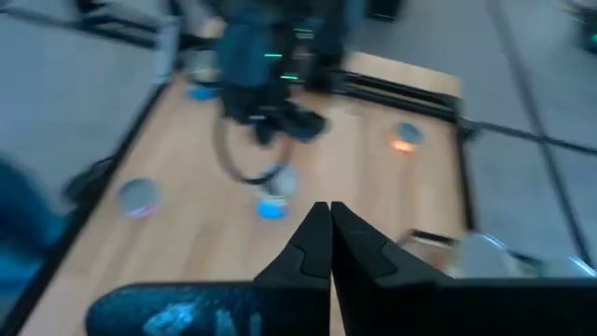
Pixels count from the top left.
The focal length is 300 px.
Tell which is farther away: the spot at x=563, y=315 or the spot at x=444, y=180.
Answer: Between the spot at x=563, y=315 and the spot at x=444, y=180, the object deeper in the scene is the spot at x=444, y=180.
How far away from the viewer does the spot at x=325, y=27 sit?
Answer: The spot at x=325, y=27 sits 64.9 cm from the camera.
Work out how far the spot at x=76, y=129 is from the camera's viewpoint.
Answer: In camera coordinates, the spot at x=76, y=129 has a depth of 155.7 cm.
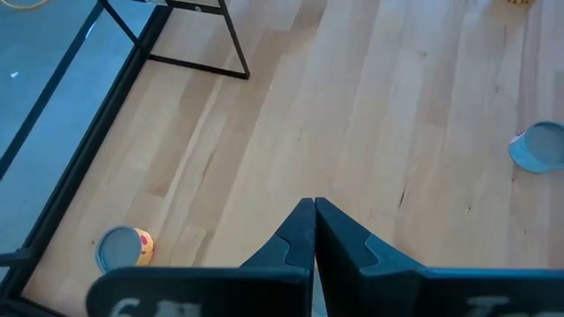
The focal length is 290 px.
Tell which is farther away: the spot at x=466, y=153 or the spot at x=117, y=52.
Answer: Between the spot at x=466, y=153 and the spot at x=117, y=52, the object deeper in the scene is the spot at x=117, y=52.
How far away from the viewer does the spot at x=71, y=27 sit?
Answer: The spot at x=71, y=27 sits 177.1 cm from the camera.
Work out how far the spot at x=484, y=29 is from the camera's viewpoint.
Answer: In camera coordinates, the spot at x=484, y=29 has a depth of 47.3 cm.
